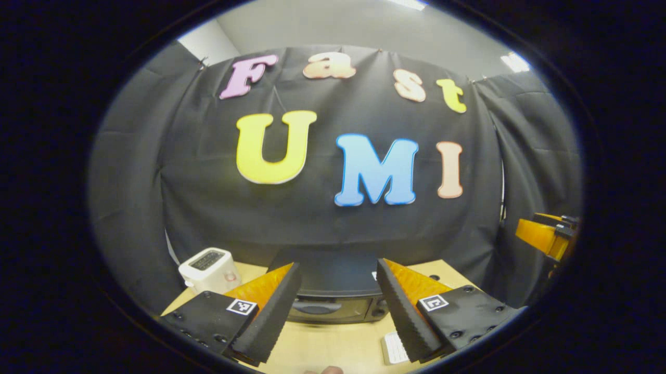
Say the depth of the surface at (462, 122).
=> ~48 cm
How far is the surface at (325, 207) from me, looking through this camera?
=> ~56 cm
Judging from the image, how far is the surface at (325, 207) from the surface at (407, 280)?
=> ~47 cm
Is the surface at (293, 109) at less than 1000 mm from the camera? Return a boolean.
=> true
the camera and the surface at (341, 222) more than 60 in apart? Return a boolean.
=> false
